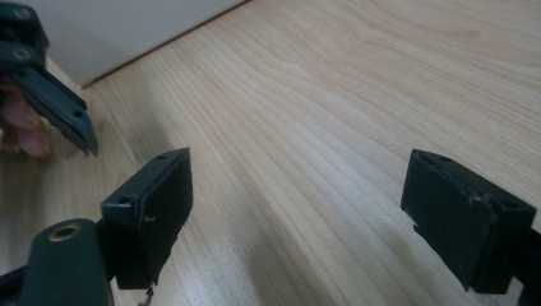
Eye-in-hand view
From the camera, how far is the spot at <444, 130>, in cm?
13.6
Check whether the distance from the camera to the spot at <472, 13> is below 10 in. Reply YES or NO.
YES
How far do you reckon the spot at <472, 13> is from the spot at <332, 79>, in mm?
107
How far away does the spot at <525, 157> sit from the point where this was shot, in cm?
11.9
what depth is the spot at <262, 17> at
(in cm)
23.6
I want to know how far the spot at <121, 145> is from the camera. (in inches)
7.0
